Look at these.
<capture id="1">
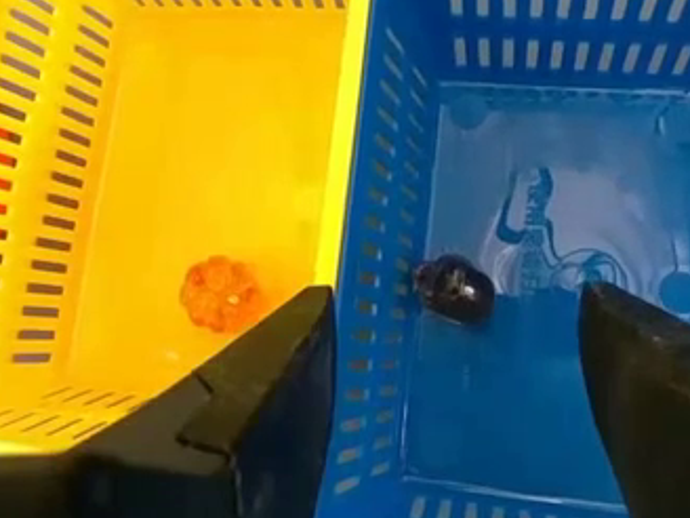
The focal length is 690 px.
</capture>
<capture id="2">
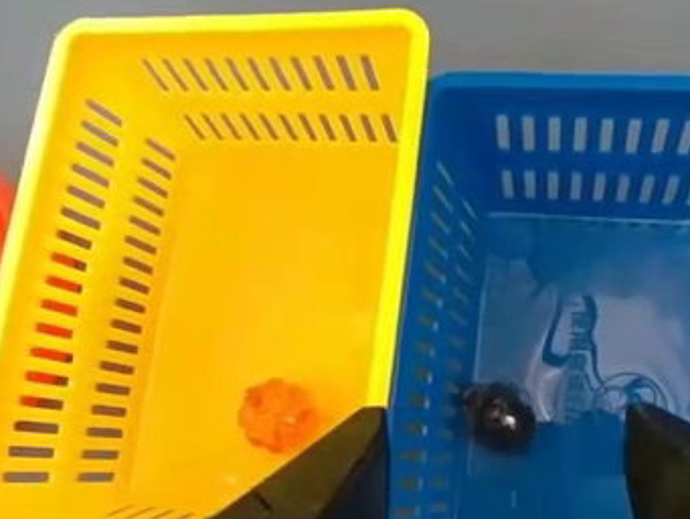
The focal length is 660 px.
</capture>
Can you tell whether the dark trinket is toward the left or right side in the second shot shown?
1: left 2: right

2

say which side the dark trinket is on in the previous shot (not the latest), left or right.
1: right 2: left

1

